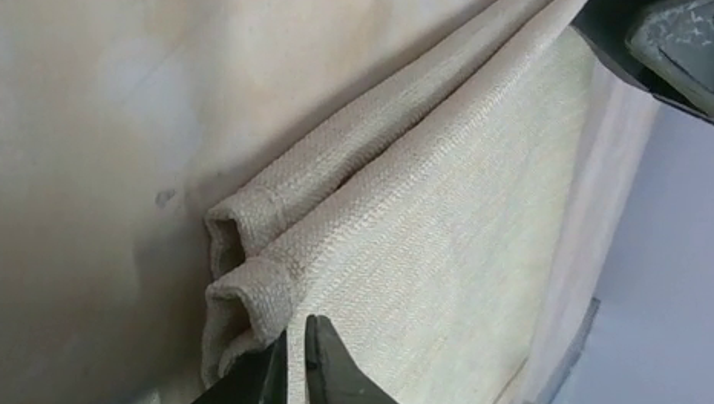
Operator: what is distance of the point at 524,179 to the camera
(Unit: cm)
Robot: About 30.1 cm.
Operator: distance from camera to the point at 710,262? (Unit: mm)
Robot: About 752 mm.
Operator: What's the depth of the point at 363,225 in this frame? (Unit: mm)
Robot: About 154 mm.
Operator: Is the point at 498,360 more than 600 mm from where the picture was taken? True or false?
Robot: False.
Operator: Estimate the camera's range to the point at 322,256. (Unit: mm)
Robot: About 140 mm.
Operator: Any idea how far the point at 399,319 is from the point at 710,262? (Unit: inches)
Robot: About 25.5 in.
